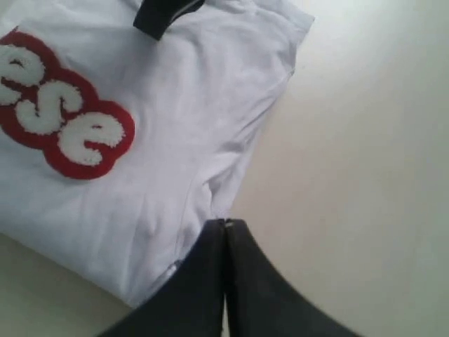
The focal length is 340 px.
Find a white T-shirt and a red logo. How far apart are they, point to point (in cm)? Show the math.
White T-shirt: pixel (128, 135), depth ≈ 26.7 cm
Red logo: pixel (53, 112), depth ≈ 25.7 cm
Offset across the image ≈ 5.4 cm
Depth offset = 26.7 - 25.7 = 1.0 cm
Straight-line distance = √(offset across the image² + depth offset²) = √(5.4² + 1.0²) = 5.5 cm
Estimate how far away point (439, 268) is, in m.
0.307
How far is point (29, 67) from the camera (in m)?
0.256
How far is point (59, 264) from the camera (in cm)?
24.9
